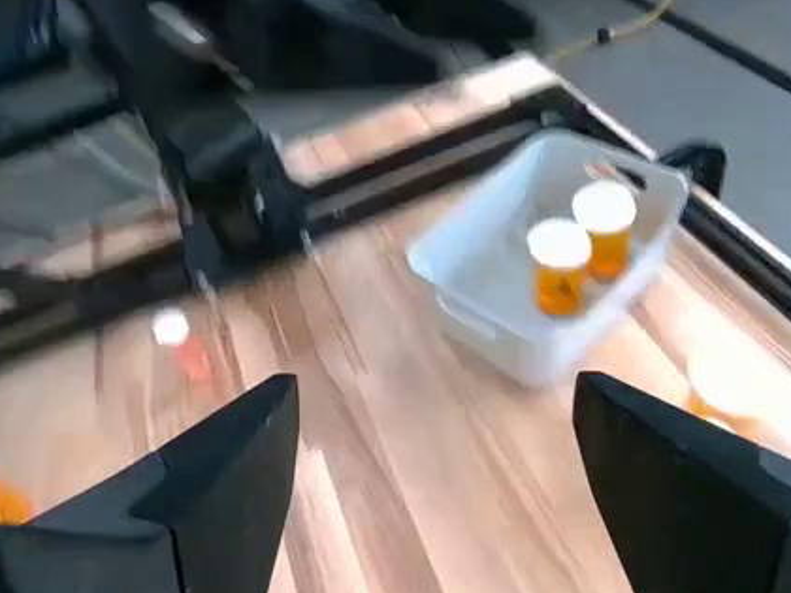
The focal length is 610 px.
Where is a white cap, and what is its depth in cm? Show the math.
Location: (556, 238)
Opposite edges: (528, 243), (590, 243)
Size in pixels = 590 − 528 = 62 px
Real size ≈ 4.5 cm
Distance from the camera = focal length × real size / size in pixels = 610 × 4.5 / 62 = 44.3 cm
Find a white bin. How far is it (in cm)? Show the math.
Location: (469, 256)
Opposite edges: (460, 341), (634, 156)
Size in pixels = √((634 − 460)² + (341 − 156)²) = 254 px
Real size ≈ 20.9 cm
Distance from the camera = focal length × real size / size in pixels = 610 × 20.9 / 254 = 50.2 cm
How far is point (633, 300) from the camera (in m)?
0.491
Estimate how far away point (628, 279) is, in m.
0.445
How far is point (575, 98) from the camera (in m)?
0.656
